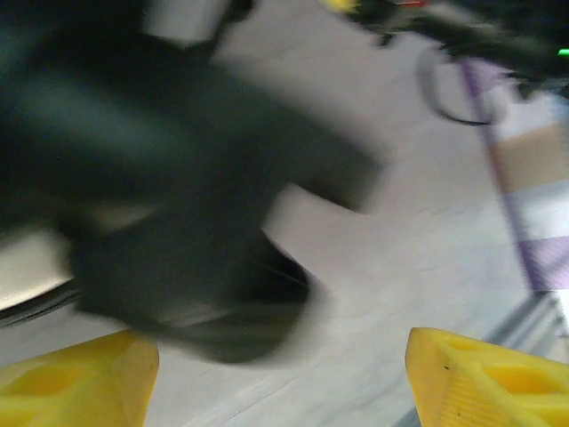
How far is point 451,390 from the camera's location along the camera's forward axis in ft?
0.232

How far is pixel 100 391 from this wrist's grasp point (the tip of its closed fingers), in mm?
44

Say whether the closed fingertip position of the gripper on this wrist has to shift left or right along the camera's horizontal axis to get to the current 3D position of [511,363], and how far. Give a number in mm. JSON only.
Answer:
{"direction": "right", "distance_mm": 46}

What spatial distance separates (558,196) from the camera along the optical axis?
543mm

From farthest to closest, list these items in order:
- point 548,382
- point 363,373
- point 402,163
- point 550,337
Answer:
point 550,337
point 402,163
point 363,373
point 548,382

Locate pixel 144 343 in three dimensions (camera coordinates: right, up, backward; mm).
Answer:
(-33, -32, -85)

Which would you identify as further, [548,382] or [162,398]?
[162,398]

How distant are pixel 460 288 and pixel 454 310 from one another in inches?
1.19

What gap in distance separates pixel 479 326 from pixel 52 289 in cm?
46.7

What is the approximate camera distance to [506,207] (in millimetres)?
604

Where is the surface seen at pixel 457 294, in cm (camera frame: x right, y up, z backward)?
(22.0, -9.8, -42.8)

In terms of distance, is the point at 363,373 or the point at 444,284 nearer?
the point at 363,373

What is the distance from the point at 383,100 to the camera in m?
0.420

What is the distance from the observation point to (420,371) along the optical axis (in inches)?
3.36

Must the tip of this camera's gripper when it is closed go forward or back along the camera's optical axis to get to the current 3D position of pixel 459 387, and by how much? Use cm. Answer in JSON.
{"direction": "back", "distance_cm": 2.5}

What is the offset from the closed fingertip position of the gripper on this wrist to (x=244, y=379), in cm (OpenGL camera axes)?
(-2.7, -8.8, -16.8)

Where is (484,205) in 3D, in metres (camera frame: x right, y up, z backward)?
(0.299, 0.014, -0.506)

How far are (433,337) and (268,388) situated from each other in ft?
0.726

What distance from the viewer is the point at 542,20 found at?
7.95 inches

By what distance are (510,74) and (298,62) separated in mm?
192

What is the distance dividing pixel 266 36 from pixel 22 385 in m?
0.341

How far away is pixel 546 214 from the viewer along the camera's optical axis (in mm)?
562

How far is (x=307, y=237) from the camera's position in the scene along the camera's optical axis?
317mm

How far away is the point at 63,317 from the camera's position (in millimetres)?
207

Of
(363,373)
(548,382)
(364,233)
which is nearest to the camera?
(548,382)

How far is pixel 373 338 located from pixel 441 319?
0.376 ft

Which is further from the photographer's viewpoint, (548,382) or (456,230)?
(456,230)
